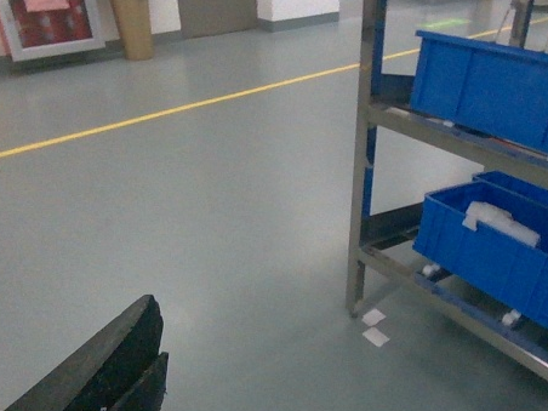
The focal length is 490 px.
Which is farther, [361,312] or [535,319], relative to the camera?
[361,312]

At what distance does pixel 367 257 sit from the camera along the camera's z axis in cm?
133.4

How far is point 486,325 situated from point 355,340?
17.47 inches

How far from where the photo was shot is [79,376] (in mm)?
81

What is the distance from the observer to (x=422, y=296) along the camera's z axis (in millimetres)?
1206

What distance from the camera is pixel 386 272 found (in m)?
1.286

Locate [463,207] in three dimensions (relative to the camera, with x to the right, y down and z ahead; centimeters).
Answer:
(54.1, 0.7, 135.2)

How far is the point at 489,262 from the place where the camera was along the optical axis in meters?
1.148

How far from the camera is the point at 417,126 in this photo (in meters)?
1.033

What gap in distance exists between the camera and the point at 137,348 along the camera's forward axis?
0.090 metres

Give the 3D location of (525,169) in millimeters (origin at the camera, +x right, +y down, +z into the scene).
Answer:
(462, -67, 859)

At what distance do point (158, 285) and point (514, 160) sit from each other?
122.6 centimetres

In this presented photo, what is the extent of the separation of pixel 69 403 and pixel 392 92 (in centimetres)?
117.8

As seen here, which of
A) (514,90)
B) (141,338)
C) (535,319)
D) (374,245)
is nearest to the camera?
(141,338)

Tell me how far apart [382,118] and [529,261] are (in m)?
0.469

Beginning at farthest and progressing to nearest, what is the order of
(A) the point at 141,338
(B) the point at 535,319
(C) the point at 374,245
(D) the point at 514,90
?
(C) the point at 374,245 > (B) the point at 535,319 > (D) the point at 514,90 > (A) the point at 141,338

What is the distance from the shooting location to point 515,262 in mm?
1093

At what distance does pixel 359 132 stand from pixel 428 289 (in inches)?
16.74

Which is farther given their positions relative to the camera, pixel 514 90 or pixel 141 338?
pixel 514 90

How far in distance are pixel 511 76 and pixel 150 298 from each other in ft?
3.179

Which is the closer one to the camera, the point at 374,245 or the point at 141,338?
the point at 141,338

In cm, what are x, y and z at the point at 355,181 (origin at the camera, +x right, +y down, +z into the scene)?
(21.3, -6.2, 125.6)

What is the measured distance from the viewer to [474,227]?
1.160 meters
